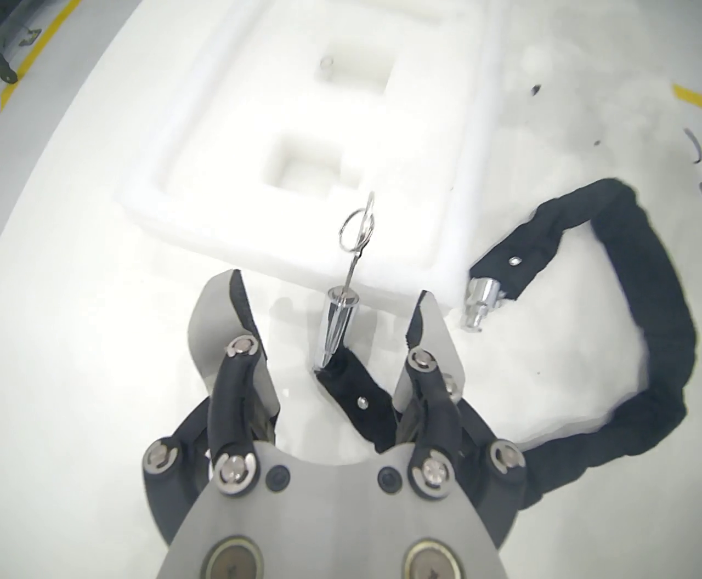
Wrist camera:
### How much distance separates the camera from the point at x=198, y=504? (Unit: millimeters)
It's 53 millimeters away.

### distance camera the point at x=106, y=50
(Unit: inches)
The point at x=106, y=50 sits about 8.7 inches away.

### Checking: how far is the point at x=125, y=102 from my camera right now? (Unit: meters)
0.206 meters from the camera.

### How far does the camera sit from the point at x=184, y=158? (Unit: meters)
0.156 meters from the camera.

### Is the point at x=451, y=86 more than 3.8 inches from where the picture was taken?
Yes.

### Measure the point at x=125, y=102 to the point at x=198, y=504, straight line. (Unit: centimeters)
Somewhere around 29.8 centimeters.

